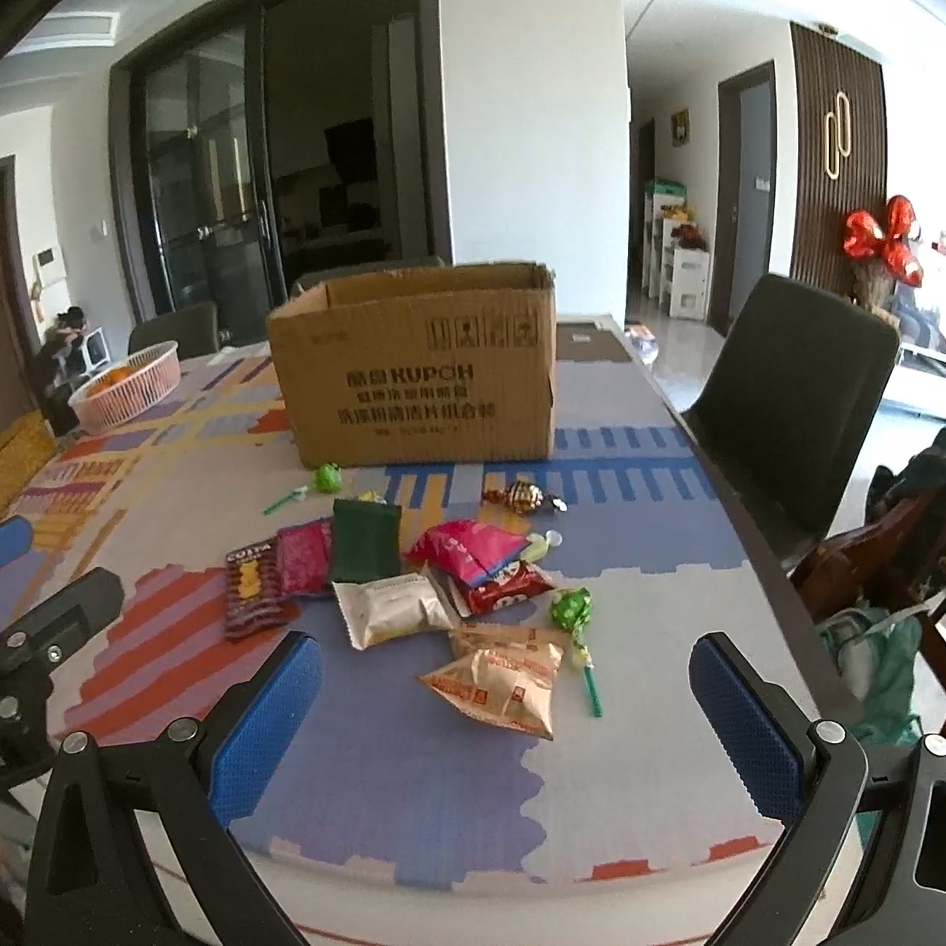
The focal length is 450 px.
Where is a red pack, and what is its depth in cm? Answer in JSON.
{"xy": [469, 550], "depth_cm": 26.6}
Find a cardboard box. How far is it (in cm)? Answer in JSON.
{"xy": [404, 366], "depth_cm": 33.0}
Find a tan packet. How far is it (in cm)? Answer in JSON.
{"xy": [400, 605], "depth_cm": 23.8}
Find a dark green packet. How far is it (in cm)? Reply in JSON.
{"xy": [364, 546], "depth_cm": 29.2}
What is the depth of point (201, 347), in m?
0.83
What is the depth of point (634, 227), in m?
3.73
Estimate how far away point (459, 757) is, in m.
0.19
